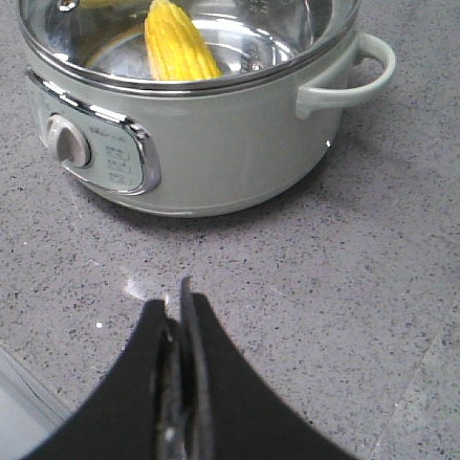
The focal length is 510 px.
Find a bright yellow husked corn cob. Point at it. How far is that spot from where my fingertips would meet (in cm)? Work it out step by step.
Where the fingertips would meet: at (180, 338), depth ≈ 11.7 cm
Bright yellow husked corn cob: at (178, 53), depth ≈ 39.5 cm
Ahead = object depth - fingertip depth = 39.5 - 11.7 = 27.8 cm
Right of the fingertips ≈ 0.6 cm
Down from the fingertips ≈ -14.1 cm
Total distance = √(ahead² + right² + down²) = √(27.8² + 0.6² + (-14.1)²) = 31.2 cm
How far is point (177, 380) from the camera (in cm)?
9.7
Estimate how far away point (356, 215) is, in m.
0.40
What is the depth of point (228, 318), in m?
0.35
